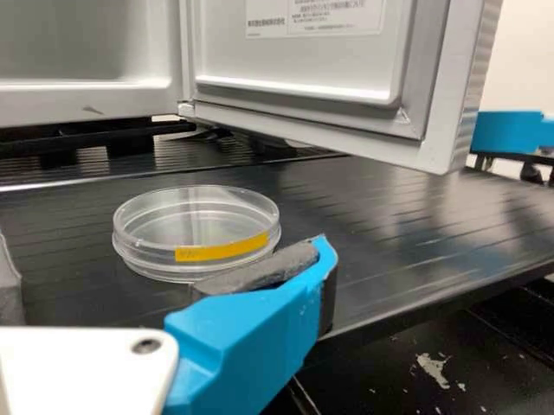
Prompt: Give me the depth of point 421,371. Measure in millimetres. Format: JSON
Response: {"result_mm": 376}

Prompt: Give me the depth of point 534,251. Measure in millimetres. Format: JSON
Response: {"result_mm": 255}

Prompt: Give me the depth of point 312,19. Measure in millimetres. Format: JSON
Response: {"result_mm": 322}

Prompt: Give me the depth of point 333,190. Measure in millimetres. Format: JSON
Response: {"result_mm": 363}

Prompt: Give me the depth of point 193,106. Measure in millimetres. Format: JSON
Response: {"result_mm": 517}

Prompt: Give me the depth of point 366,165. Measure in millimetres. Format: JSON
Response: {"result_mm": 453}

